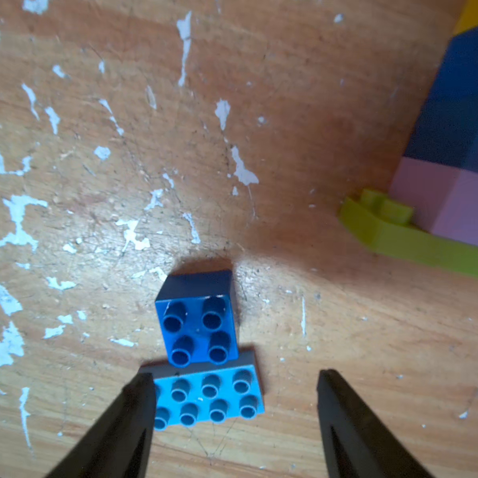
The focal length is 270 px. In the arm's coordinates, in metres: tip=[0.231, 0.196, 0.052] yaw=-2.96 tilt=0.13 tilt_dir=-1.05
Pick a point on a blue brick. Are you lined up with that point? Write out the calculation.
Blue brick: at (194, 299)
Spot straight below the gripper: (239, 340)
Gap right in the picture ≈ -0.019 m
Gap up in the picture ≈ 0.019 m
Picture right, in the arm's axes = (cos(yaw), sin(yaw)) = (cos(-2.96), sin(-2.96)) = (-0.984, -0.181)
Picture up, in the arm's axes = (-sin(yaw), cos(yaw)) = (0.181, -0.984)
Move = gap right × picture right + gap up × picture up = -0.019 × (-0.984, -0.181) + 0.019 × (0.181, -0.984) = (0.022, -0.015) m
Target = tip + move = (0.231, 0.196) + (0.022, -0.015) = (0.253, 0.181) m
Distance to move = √(0.022² + (-0.015)²) = 0.027 m
Lined up (within 0.02 m)? 0.027 ≥ 0.02, so no
